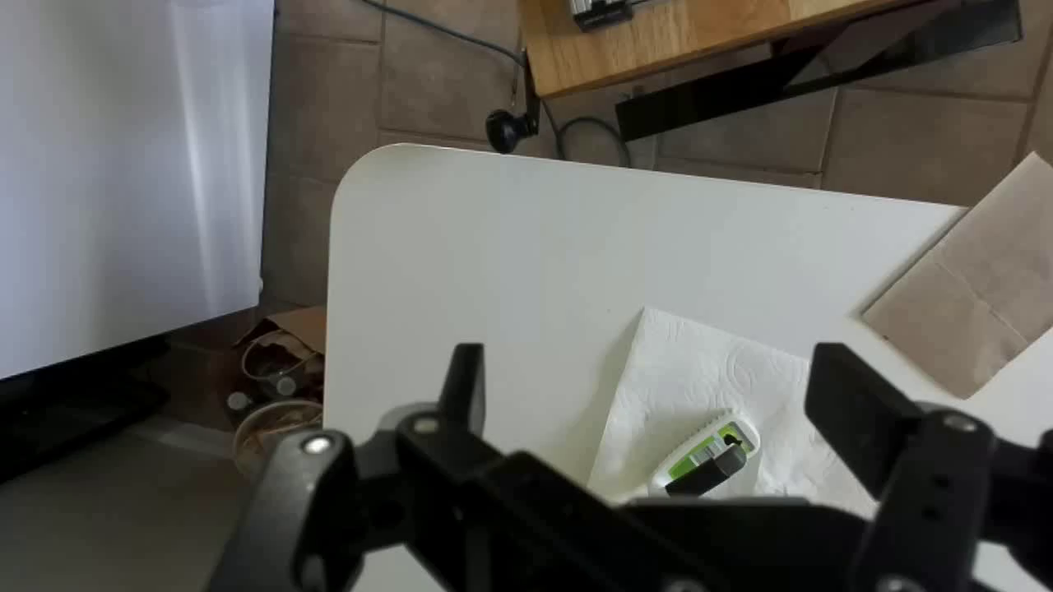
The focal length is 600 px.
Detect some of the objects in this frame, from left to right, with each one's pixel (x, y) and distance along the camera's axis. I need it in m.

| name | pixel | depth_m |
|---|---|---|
| white appliance | [133, 132] | 1.015 |
| wooden board | [661, 34] | 0.451 |
| white paper towel | [678, 372] | 0.521 |
| green and white tool | [725, 446] | 0.474 |
| brown paper napkin | [974, 302] | 0.453 |

